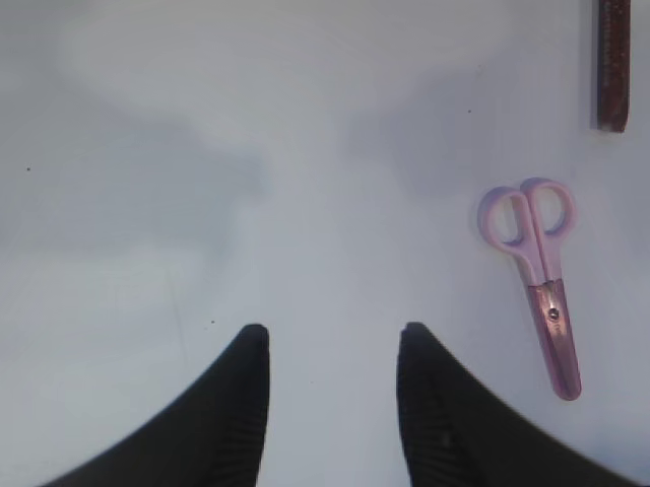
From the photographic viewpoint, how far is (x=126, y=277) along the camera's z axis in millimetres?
247

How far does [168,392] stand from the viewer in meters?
0.25

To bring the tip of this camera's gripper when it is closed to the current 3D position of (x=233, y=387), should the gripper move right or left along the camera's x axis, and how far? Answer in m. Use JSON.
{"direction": "left", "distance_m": 0.018}

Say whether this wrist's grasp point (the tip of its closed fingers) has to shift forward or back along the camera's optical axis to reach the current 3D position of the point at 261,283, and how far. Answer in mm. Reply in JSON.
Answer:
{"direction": "forward", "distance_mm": 136}

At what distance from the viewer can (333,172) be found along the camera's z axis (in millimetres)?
260

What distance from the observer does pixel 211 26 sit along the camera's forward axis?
9.80 inches

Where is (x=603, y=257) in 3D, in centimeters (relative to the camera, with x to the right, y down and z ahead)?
(15.7, 1.7, 28.4)

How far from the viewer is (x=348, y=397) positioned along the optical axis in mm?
266

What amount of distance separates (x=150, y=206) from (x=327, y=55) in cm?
11.8

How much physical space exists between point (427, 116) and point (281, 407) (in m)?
0.17

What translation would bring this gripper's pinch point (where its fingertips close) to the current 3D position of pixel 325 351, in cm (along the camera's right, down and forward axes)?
(-0.2, 3.4, 14.3)

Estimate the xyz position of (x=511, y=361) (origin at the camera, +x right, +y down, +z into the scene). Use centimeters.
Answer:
(10.3, 7.4, 27.8)

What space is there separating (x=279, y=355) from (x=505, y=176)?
155 mm

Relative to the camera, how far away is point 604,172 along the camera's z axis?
282 mm

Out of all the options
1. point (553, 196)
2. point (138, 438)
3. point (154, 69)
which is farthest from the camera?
point (553, 196)

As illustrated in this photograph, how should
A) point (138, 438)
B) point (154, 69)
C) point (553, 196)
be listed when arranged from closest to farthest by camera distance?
1. point (138, 438)
2. point (154, 69)
3. point (553, 196)

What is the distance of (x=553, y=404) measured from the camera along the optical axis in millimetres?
283

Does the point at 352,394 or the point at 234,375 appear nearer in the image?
the point at 234,375

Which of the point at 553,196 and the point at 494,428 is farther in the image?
the point at 553,196

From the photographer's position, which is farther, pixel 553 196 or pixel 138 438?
pixel 553 196

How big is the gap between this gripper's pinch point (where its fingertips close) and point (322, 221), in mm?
144

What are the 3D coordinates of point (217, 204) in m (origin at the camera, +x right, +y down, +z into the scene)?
(-0.054, -0.011, 0.252)

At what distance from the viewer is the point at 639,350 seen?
0.948 feet

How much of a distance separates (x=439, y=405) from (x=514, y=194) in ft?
0.68

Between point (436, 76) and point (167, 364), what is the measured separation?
20.4 centimetres

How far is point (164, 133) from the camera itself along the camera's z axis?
0.25 metres

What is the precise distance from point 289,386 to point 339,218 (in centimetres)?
9.1
